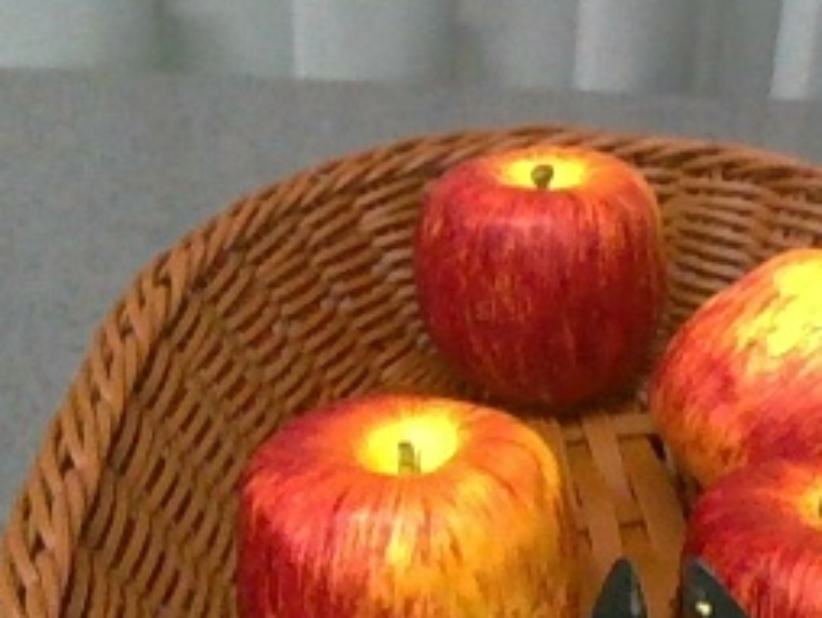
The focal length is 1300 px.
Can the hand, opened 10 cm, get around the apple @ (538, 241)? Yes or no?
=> Yes
